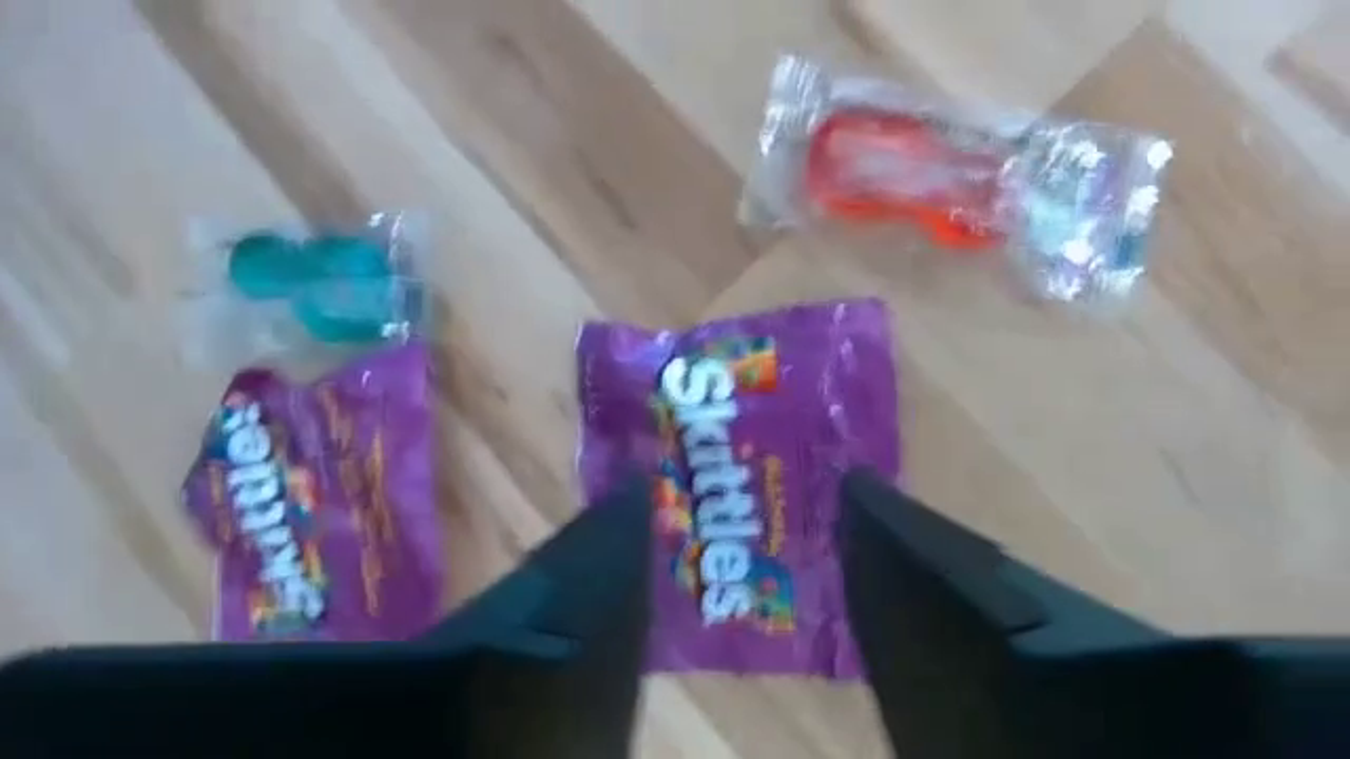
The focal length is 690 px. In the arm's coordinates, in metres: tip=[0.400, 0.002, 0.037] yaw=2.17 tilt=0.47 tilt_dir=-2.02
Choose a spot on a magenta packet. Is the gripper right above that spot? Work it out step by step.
Magenta packet: at (743, 403)
Spot straight below the gripper: (778, 475)
Offset right in the image ≈ -0.007 m
Offset up in the image ≈ 0.016 m
Image right, in the arm's axes = (cos(yaw), sin(yaw)) = (cos(2.17), sin(2.17)) = (-0.564, 0.826)
Image up, in the arm's axes = (-sin(yaw), cos(yaw)) = (-0.826, -0.564)
Move = offset right × image right + offset up × image up = -0.007 × (-0.564, 0.826) + 0.016 × (-0.826, -0.564) = (-0.009, -0.015) m
Target = tip + move = (0.400, 0.002) + (-0.009, -0.015) = (0.391, -0.013) m
Distance to move = √((-0.009)² + (-0.015)²) = 0.017 m
Lined up (within 0.02 m)? 0.017 < 0.02, so yes
